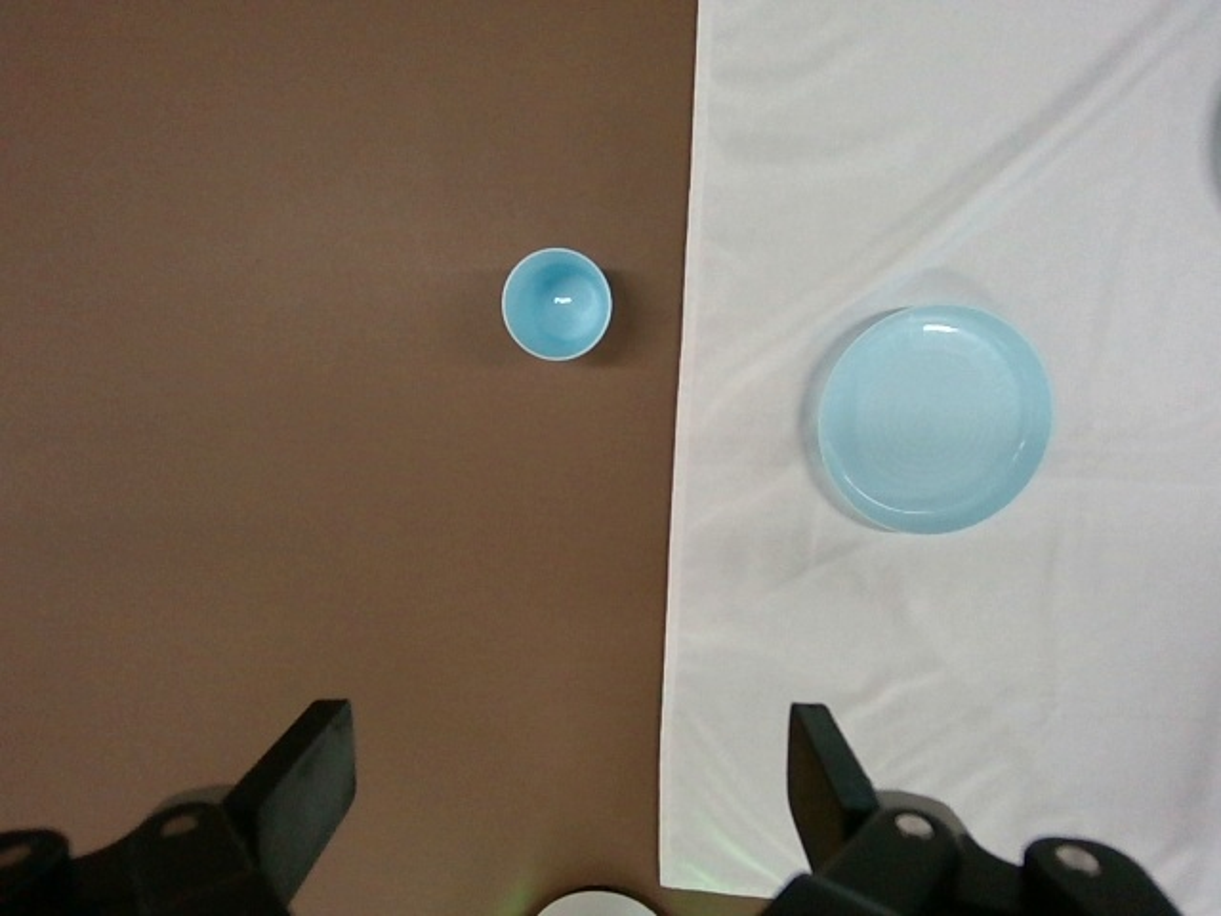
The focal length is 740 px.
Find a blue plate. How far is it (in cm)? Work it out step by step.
Position in the image: (933, 418)
Opposite edges: (811, 419), (1052, 419)
Apparent size = 1052 - 811 = 241 px
True size ≈ 19.2 cm
Distance from the camera = focal length · true size / apparent size = 740 · 19.2 / 241 = 59.0 cm
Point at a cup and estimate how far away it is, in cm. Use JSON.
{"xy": [556, 304], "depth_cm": 58.9}
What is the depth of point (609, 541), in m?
0.627
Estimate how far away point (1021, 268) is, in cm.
57.6
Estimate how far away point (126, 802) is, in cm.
68.8
